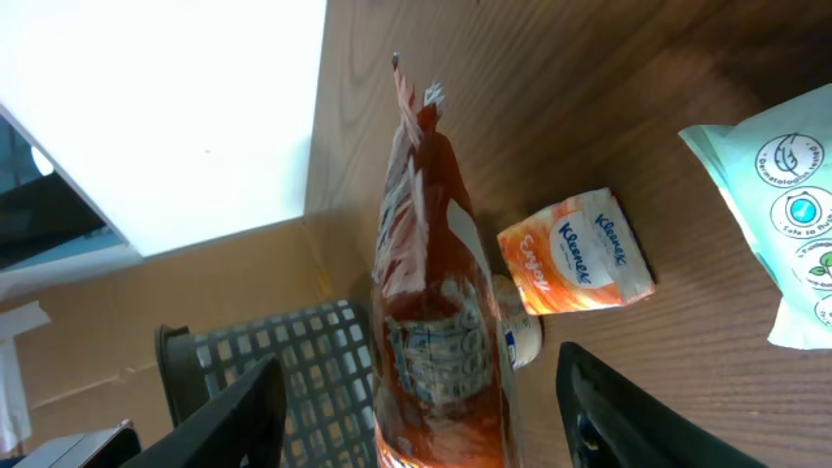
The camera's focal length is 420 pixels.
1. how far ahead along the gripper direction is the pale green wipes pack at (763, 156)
About 4.4 centimeters.
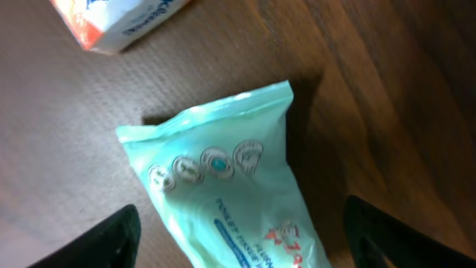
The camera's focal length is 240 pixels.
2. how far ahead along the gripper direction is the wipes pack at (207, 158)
About 1.7 centimeters.
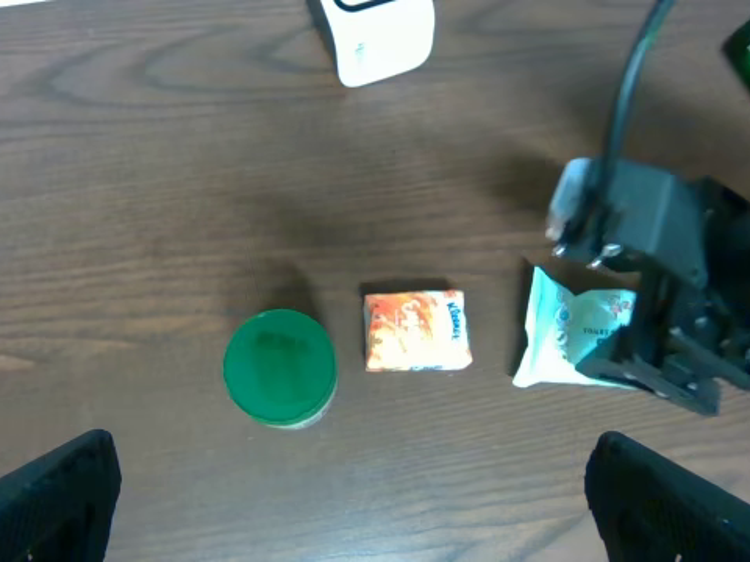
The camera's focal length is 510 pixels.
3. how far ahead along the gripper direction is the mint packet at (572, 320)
About 24.6 centimeters.
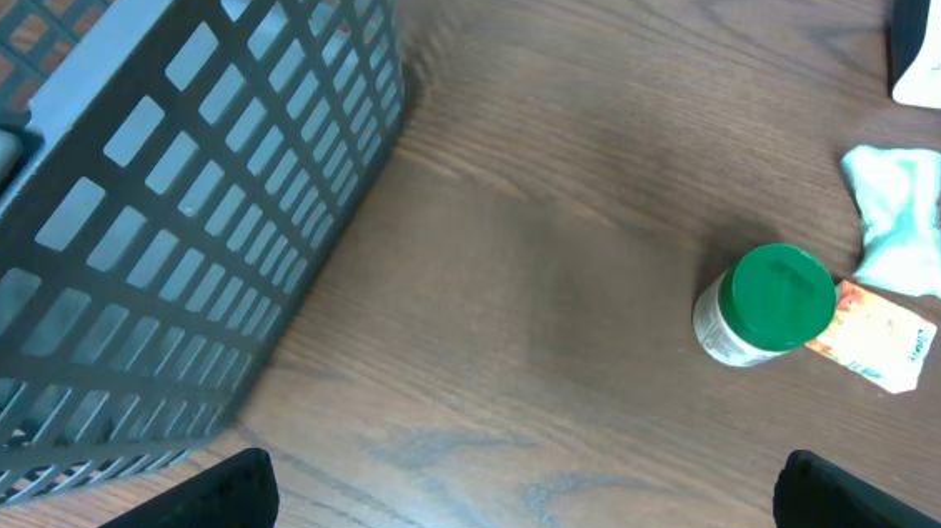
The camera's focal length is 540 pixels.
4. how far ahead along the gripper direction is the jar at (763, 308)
About 22.2 centimeters.
